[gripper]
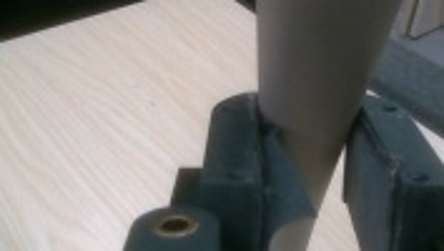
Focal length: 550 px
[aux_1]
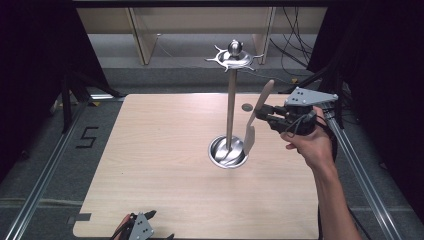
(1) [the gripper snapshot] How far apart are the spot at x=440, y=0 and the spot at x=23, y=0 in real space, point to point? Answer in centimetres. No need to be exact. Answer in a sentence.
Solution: The actual distance between the spot at x=440, y=0 and the spot at x=23, y=0 is close to 143 centimetres.
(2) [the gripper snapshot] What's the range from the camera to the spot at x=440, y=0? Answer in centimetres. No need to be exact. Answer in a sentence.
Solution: The scene depth at the spot at x=440, y=0 is 191 centimetres.
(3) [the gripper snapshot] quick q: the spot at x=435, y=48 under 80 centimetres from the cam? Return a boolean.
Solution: false
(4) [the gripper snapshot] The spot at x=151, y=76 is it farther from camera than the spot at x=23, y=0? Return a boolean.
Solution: false
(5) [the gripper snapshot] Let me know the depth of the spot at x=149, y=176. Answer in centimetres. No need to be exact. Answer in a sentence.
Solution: The camera sees the spot at x=149, y=176 at a depth of 47 centimetres.
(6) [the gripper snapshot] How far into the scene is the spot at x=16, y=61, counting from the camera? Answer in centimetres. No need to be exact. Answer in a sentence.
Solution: Along the camera's viewing axis, the spot at x=16, y=61 is 59 centimetres out.
